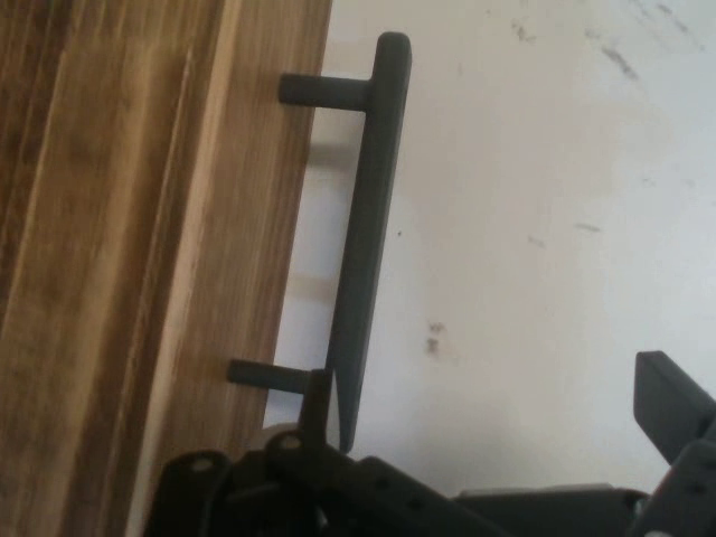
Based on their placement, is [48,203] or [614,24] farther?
[614,24]

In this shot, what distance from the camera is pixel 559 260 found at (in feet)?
1.08

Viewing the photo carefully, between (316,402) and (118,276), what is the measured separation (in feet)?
0.35

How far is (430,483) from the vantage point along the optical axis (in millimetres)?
327

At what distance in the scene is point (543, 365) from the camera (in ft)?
1.06

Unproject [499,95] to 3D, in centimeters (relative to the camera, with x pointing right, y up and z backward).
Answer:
(7.2, 8.8, -34.7)

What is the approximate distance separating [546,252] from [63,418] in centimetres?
22.5

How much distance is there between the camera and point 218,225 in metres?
0.25

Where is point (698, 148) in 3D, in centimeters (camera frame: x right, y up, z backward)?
(16.2, 5.7, -32.7)

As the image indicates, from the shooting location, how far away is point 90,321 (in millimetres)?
223

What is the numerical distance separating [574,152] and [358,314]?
0.14 metres

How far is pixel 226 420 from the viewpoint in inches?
11.30

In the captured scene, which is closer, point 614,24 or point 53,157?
point 53,157

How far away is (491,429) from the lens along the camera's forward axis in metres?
0.32

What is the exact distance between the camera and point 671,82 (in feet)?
1.09

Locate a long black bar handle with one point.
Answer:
(364, 223)

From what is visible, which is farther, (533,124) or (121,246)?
(533,124)
